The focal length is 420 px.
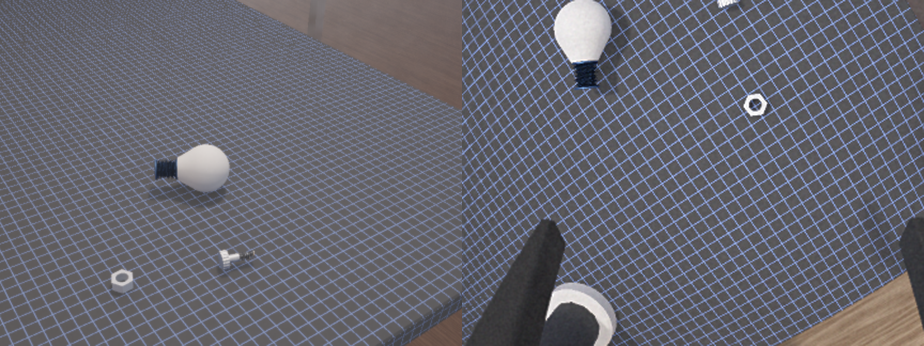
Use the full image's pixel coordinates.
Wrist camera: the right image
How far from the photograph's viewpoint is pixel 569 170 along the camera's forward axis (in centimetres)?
43.6

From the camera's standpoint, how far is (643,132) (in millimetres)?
415

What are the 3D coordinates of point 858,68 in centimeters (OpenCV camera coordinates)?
(15.9, -10.0, 37.1)

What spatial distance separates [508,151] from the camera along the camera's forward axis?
0.44m

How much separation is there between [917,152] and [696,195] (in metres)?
0.23

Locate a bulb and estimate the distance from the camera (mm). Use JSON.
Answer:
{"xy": [583, 38], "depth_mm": 351}

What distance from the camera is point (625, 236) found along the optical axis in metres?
0.45

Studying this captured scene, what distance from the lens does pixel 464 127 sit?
1.453 ft

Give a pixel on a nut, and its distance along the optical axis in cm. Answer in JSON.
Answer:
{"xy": [755, 111], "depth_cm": 38.5}

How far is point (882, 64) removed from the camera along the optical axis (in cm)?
36.6

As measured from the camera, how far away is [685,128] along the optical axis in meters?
0.41

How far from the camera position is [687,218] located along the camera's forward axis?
430 mm

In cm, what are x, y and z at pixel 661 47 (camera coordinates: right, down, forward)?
(-3.1, -12.1, 39.2)
